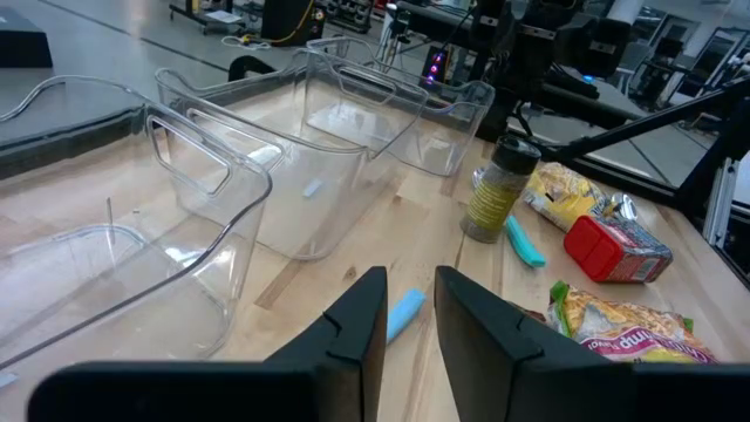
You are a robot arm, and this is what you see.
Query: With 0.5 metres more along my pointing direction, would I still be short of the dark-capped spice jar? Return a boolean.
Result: false
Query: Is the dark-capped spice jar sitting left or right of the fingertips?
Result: right
